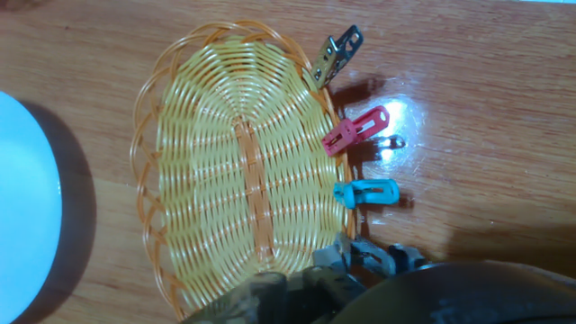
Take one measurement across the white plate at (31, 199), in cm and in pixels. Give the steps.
Real size ~ 14.5 cm
Edges: (31, 115), (31, 301)
Size in the image = 301 - 115 = 186 px
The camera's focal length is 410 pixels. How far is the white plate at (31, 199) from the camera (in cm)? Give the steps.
Depth = focal length * real size / size in the image = 410 * 14.5 / 186 = 32.0 cm
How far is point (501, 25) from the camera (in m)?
0.258
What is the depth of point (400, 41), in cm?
27.5
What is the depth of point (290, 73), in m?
0.268
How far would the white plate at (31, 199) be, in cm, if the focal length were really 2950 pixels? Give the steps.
Depth = focal length * real size / size in the image = 2950 * 14.5 / 186 = 230.0 cm
